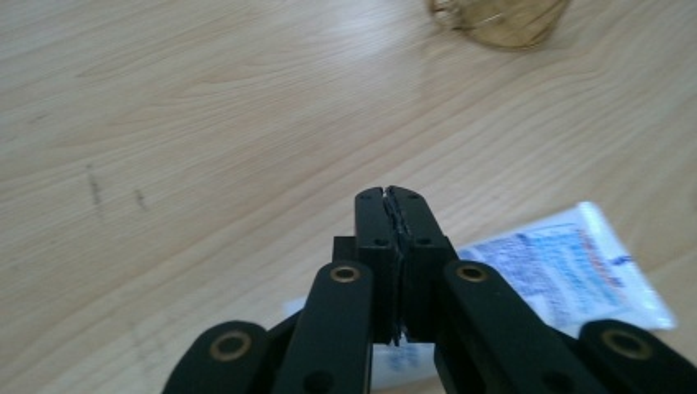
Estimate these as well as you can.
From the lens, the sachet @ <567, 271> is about 16.7 cm away.
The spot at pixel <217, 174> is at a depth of 19.7 cm.
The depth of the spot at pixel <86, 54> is 25.0 cm.
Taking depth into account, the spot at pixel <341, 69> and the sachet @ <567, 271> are 17.5 cm apart.
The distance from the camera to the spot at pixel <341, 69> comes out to 23.6 cm.
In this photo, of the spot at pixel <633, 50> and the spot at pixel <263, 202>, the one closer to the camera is the spot at pixel <263, 202>.
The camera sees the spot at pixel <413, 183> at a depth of 19.2 cm.
